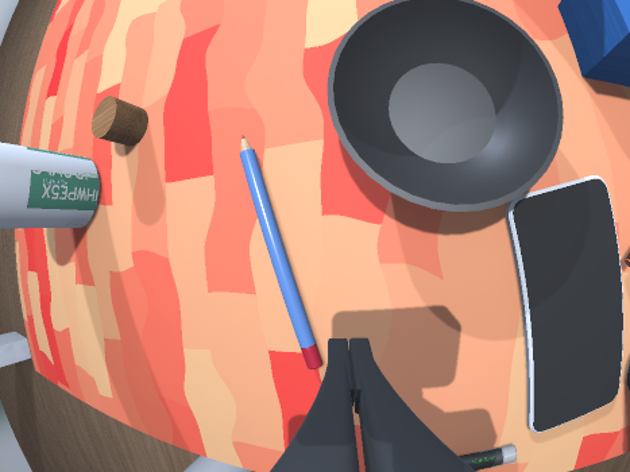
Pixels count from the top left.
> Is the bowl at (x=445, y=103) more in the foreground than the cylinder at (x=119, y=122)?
yes
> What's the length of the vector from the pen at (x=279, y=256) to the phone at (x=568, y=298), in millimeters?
about 164 mm
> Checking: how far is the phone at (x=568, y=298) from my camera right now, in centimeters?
about 12.5 cm
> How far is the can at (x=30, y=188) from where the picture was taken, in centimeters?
about 15.4 cm
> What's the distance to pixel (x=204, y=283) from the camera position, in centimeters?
about 19.4 cm
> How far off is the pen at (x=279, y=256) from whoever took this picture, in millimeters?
about 168 mm
